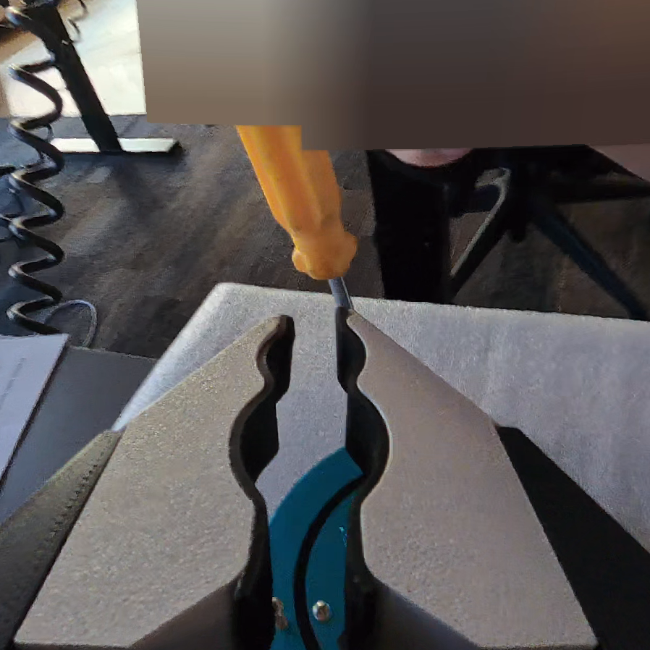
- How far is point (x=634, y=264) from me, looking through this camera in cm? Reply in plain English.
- Point (x=634, y=264) sits 128.2 cm from the camera.
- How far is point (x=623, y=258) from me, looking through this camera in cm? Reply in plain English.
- Point (x=623, y=258) sits 130.4 cm from the camera.
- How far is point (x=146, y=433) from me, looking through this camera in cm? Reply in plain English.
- Point (x=146, y=433) sits 9.3 cm from the camera.
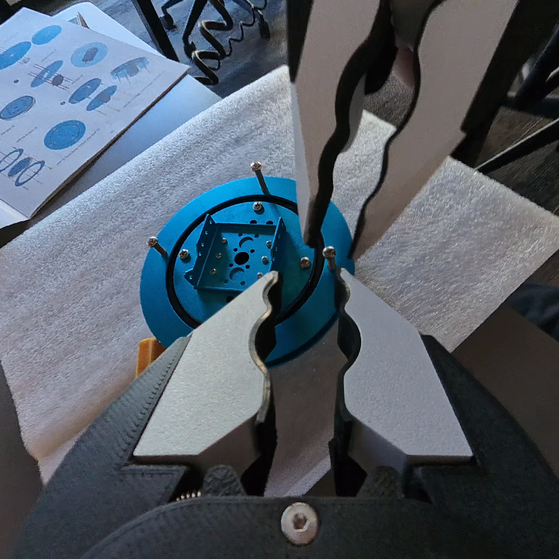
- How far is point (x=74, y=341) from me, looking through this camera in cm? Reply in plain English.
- Point (x=74, y=341) sits 21.2 cm from the camera.
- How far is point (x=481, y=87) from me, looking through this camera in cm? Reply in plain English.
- Point (x=481, y=87) sits 10.5 cm from the camera.
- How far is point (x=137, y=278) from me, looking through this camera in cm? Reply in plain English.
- Point (x=137, y=278) sits 22.4 cm from the camera.
